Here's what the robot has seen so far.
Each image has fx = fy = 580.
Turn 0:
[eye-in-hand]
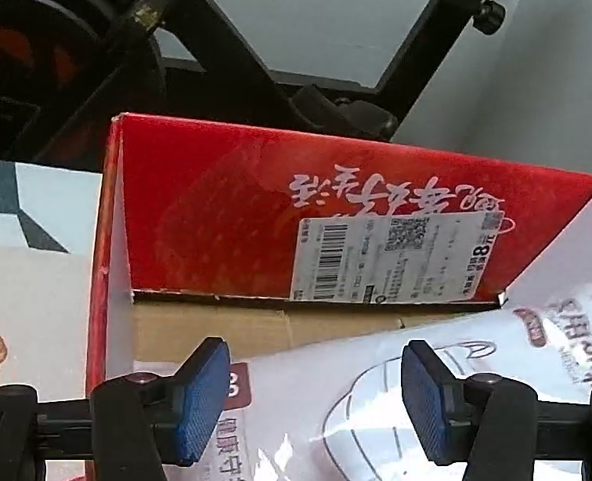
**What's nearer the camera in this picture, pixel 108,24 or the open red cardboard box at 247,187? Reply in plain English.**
The open red cardboard box at 247,187 sits closer.

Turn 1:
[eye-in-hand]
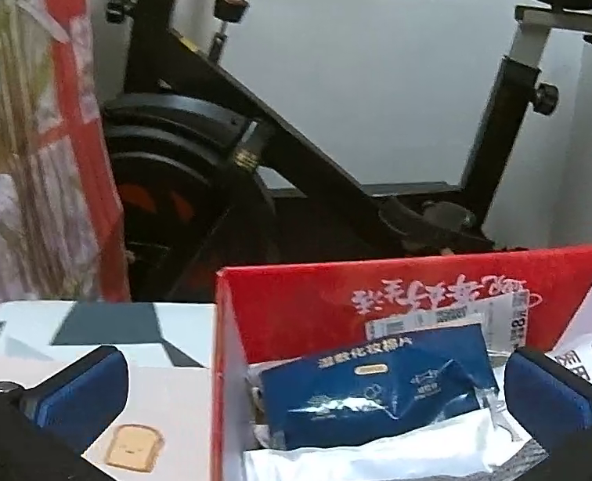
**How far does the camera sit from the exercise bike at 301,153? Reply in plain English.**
The exercise bike at 301,153 sits about 95.4 cm away.

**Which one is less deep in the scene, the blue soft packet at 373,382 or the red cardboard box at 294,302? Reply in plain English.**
The blue soft packet, I think.

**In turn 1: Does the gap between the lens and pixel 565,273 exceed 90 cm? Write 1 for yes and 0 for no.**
0

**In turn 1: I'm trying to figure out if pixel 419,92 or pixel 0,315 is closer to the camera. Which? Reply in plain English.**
Pixel 0,315 sits closer.

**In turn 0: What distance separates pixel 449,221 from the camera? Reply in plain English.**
34.2 cm or so.

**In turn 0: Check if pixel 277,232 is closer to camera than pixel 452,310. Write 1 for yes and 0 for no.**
1

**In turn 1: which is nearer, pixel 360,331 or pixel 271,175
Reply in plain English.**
Pixel 360,331 is nearer.

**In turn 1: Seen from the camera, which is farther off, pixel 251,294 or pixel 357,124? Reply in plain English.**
That would be pixel 357,124.

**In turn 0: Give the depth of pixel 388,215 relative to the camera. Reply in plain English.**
Depth: 32.9 cm.

